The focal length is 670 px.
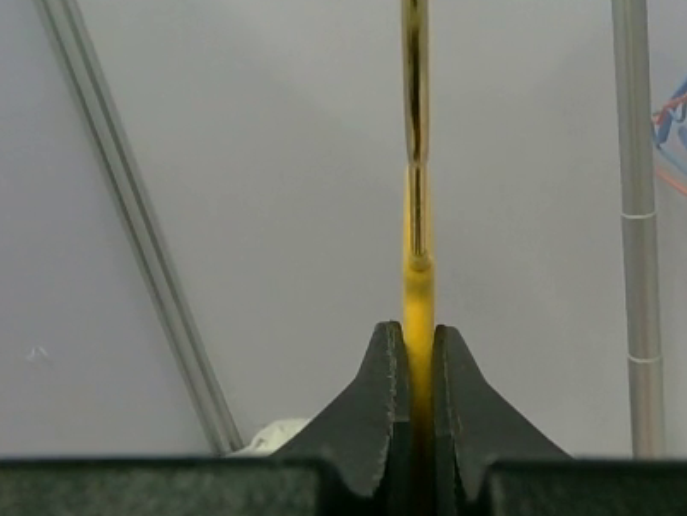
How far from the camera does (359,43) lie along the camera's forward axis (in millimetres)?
672

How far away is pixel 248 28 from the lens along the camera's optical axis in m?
0.725

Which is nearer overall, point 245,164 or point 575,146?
point 575,146

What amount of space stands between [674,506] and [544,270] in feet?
2.189

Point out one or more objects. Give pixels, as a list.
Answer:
- wire (414, 147)

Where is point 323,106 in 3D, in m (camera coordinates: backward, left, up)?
(-0.718, 0.019, 0.160)

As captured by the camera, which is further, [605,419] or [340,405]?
[605,419]

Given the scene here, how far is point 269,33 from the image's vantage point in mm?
715

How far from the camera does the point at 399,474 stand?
2.82 inches

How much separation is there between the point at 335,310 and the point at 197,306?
212 millimetres

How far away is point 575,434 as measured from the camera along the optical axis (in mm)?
729

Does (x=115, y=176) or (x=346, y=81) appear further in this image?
(x=115, y=176)

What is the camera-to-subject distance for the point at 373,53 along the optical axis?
0.668 meters

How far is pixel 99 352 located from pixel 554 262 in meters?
0.550

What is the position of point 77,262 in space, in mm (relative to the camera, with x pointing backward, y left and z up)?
(-833, 310, -5)

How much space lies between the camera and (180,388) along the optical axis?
95.1 centimetres

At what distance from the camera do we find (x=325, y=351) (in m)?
0.850

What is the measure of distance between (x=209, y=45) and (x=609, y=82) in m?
0.431
